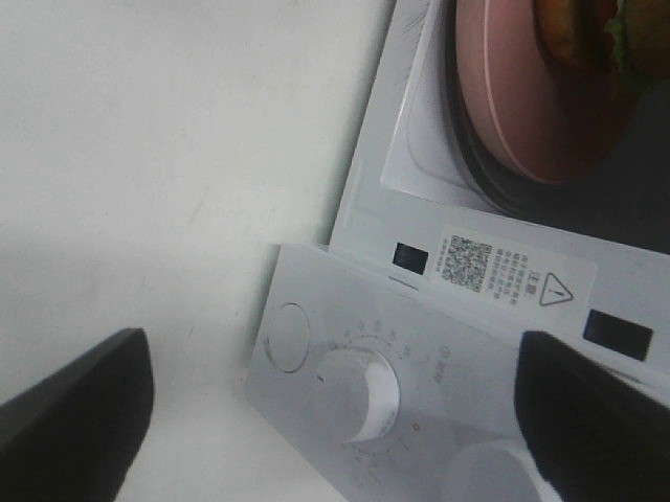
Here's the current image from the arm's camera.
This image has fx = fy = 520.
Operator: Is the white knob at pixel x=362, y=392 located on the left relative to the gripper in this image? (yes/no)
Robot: No
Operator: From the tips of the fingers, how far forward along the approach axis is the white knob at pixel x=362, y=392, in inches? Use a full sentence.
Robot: The fingertips would draw level with the white knob at pixel x=362, y=392 after a forward move of 2.9 in.
